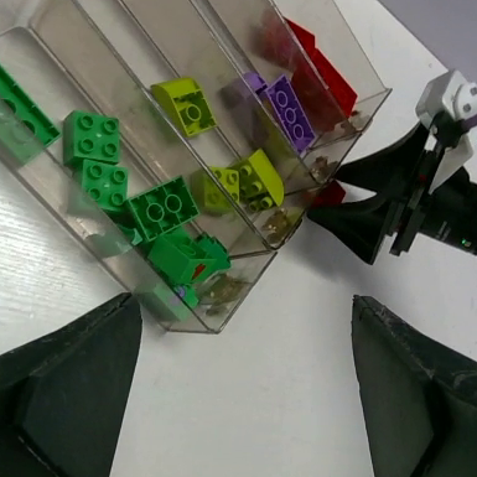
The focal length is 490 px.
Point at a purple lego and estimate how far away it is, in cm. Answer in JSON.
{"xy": [280, 94], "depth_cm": 41.5}
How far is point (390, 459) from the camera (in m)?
0.103
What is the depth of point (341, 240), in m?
0.507
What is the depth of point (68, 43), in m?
0.325
